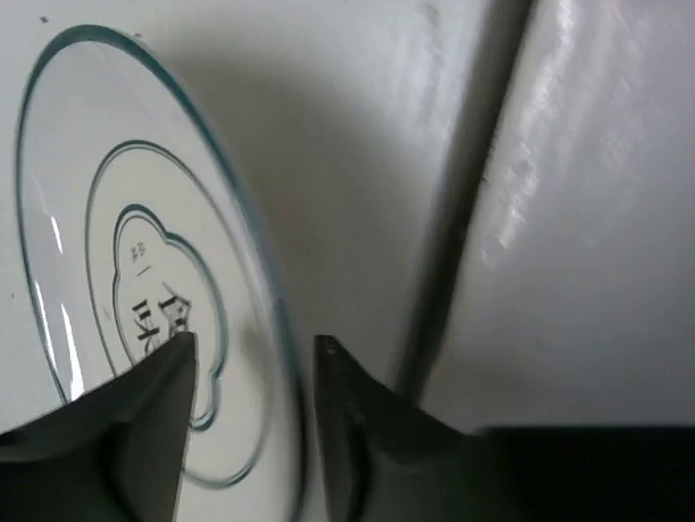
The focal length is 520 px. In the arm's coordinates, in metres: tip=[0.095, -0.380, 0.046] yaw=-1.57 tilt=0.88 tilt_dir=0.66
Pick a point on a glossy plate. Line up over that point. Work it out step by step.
Glossy plate: at (142, 245)
Spot straight below the gripper: (312, 320)
Error right in the picture ~ -0.079 m
Error up in the picture ~ 0.018 m
Picture right, in the arm's axes = (cos(yaw), sin(yaw)) = (cos(-1.57), sin(-1.57)) = (0.001, -1.000)
Picture up, in the arm's axes = (-sin(yaw), cos(yaw)) = (1.000, 0.001)
Move = error right * picture right + error up * picture up = -0.079 * (0.001, -1.000) + 0.018 * (1.000, 0.001) = (0.018, 0.079) m
Goal = tip + move = (0.095, -0.380) + (0.018, 0.079) = (0.113, -0.301) m
Distance to move = sqrt(0.018**2 + 0.079**2) = 0.081 m
Lined up to begin with (within 0.02 m)? 0.081 >= 0.02, so no
